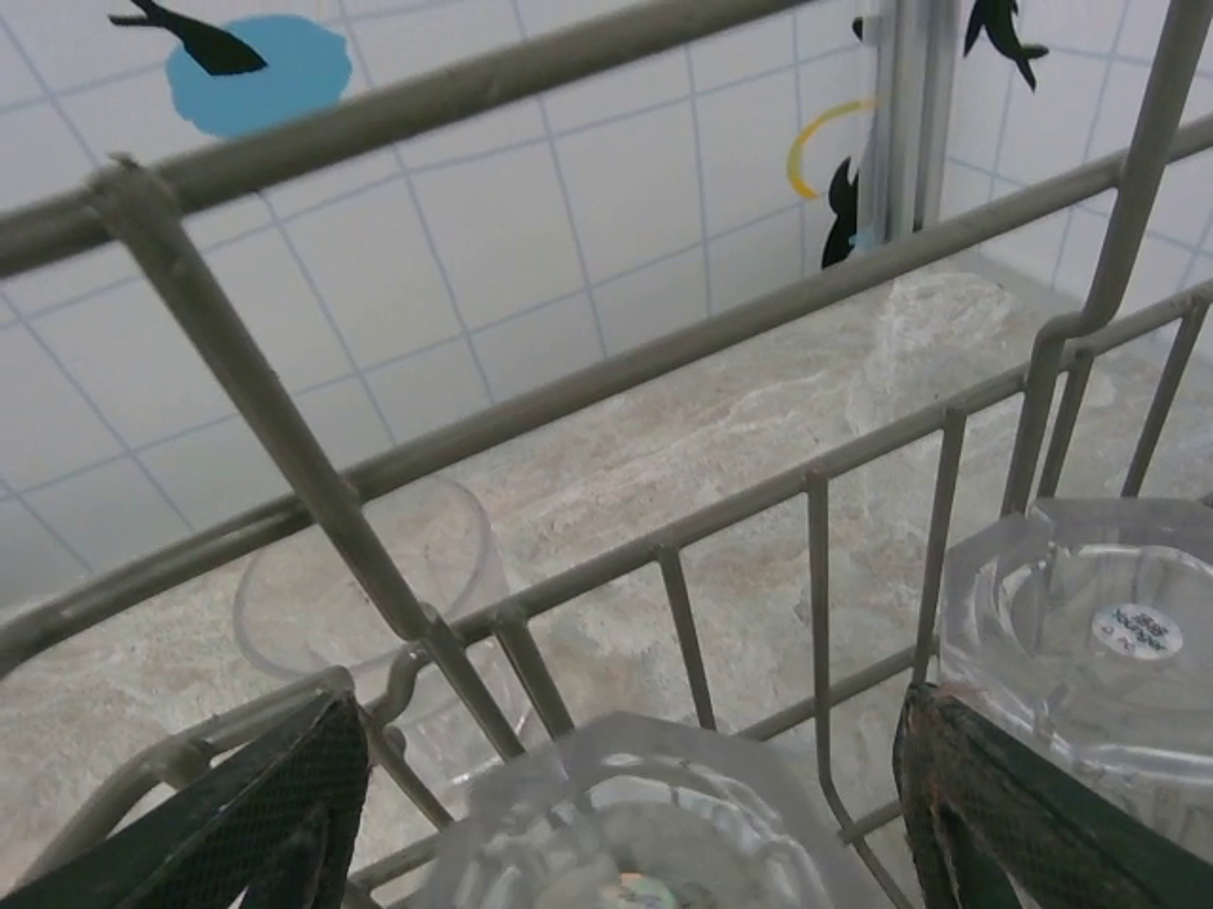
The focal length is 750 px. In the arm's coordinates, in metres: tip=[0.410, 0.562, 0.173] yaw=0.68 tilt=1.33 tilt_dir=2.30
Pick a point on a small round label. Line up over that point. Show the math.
Small round label: pixel (1140, 631)
Spot straight below the gripper: below the image
Error right in the image ≈ 0.084 m
Error up in the image ≈ 0.028 m
Image right, in the arm's axes = (cos(yaw), sin(yaw)) = (cos(0.68), sin(0.68)) = (0.778, 0.629)
Image up, in the arm's axes = (-sin(yaw), cos(yaw)) = (-0.629, 0.778)
Move = error right × image right + error up × image up = 0.084 × (0.778, 0.629) + 0.028 × (-0.629, 0.778) = (0.048, 0.075) m
New position = tip + move = (0.410, 0.562) + (0.048, 0.075) = (0.458, 0.637) m
Length of the move = √(0.048² + 0.075²) = 0.089 m
Lined up before moving (within 0.02 m)? 0.089 ≥ 0.02, so no
